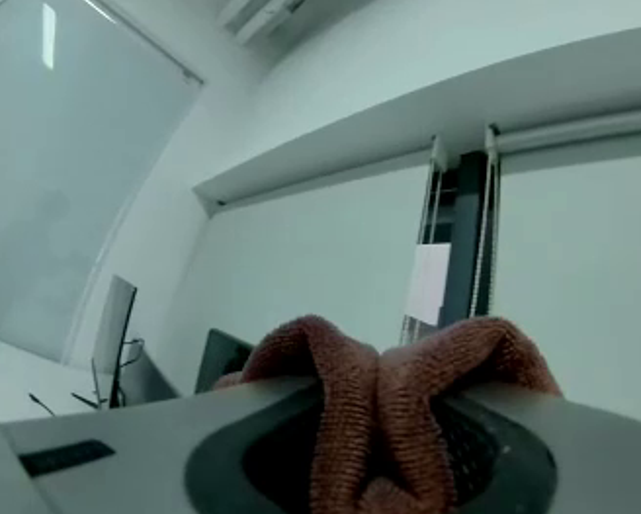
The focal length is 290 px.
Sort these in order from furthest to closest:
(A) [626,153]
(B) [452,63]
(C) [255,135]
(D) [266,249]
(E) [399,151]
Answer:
(C) [255,135] > (D) [266,249] > (E) [399,151] > (B) [452,63] > (A) [626,153]

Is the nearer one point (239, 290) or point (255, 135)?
point (239, 290)

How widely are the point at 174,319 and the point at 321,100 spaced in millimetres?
1173

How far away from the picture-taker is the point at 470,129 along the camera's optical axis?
1.962ft

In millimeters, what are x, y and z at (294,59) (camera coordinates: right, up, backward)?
(-196, 1129, -1508)

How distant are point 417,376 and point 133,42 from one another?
198.2 cm

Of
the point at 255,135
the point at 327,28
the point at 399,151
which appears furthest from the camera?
the point at 327,28

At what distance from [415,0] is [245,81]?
1258 mm

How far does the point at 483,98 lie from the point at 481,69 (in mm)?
74

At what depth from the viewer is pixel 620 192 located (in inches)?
14.16

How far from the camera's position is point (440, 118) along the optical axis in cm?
60.2

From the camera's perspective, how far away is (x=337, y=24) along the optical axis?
4.298ft

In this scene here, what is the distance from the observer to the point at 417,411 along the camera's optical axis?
7.3cm

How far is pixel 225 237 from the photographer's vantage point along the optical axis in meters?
1.34

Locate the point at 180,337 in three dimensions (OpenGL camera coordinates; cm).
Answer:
(-60.7, -35.0, -127.0)

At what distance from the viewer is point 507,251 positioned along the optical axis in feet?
1.65

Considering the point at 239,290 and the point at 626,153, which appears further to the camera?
the point at 239,290

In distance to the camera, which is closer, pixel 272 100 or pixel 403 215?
pixel 403 215

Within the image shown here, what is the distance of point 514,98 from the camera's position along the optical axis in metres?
0.47

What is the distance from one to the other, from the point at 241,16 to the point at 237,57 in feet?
0.89

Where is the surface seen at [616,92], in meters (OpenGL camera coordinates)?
(0.567, 0.311, -0.339)

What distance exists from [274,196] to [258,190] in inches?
6.33

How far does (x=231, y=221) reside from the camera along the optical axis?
136.8 centimetres
